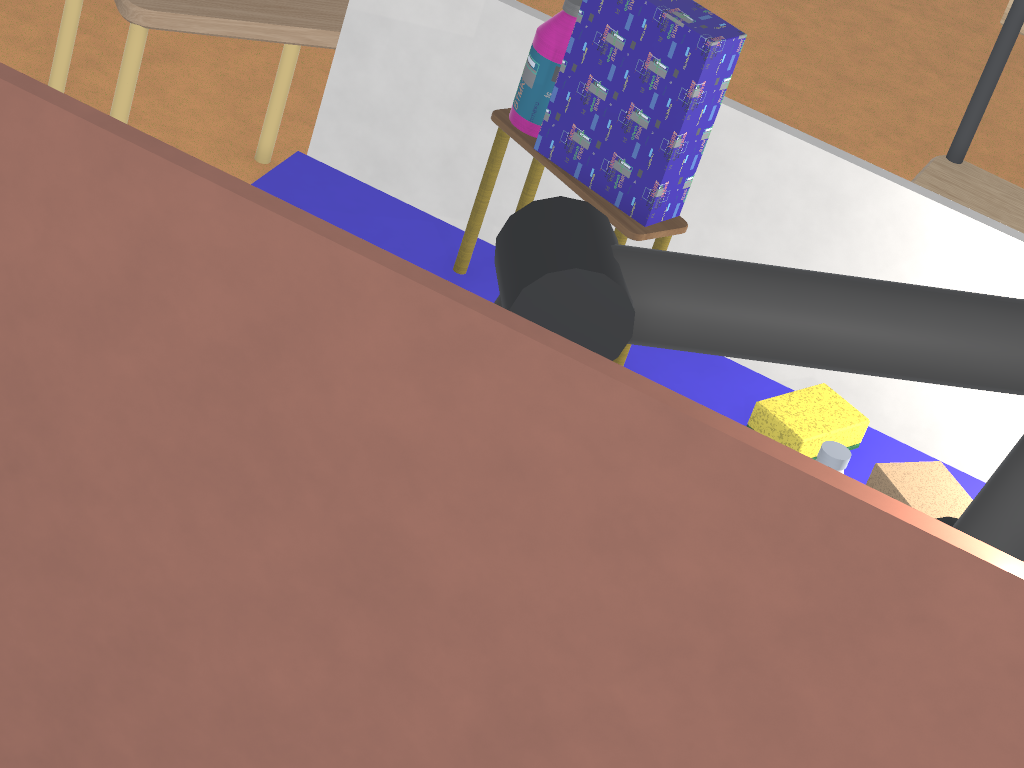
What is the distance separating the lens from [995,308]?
204.8 centimetres

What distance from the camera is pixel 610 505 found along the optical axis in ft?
5.571

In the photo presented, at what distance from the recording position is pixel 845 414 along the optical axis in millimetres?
2641

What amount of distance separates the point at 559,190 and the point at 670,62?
1.278 feet

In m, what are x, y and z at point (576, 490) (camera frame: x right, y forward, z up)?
(0.045, 1.704, -0.074)

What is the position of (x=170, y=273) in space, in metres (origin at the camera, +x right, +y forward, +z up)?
(-0.245, 1.765, 0.079)

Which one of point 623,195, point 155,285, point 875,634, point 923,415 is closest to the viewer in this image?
point 875,634

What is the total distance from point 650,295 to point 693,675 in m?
0.391

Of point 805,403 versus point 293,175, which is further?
point 293,175

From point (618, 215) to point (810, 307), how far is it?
538 millimetres

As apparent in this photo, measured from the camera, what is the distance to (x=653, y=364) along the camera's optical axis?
8.818 ft

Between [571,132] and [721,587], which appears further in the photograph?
[571,132]

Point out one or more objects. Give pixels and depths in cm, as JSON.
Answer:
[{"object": "box", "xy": [639, 100], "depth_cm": 248.8}]

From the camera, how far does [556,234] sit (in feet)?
6.579

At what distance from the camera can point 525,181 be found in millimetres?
2721

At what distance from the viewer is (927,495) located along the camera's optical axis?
255.2cm

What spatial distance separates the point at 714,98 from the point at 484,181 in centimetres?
30.9

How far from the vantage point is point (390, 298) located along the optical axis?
1699 mm
